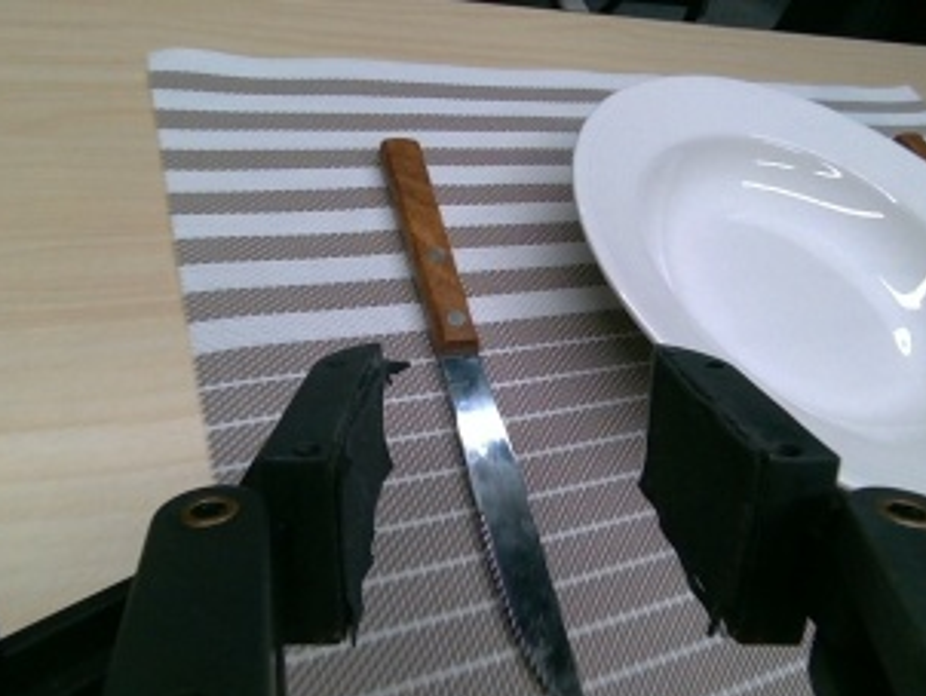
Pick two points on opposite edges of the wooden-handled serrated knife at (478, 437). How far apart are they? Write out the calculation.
Actual size ~ 1.5 cm
Opposite edges: (457, 444), (504, 430)
Size in the image = sqrt((504 - 457)**2 + (444 - 430)**2) = 49 px
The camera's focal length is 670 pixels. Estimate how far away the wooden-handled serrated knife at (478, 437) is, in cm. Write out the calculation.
Depth = focal length * actual size / size in the image = 670 * 1.5 / 49 = 20.5 cm
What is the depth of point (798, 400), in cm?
23.0
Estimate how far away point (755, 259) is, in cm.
27.1
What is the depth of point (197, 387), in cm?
18.6
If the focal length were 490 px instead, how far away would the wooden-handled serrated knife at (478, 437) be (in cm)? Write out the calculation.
Depth = focal length * actual size / size in the image = 490 * 1.5 / 49 = 15.0 cm
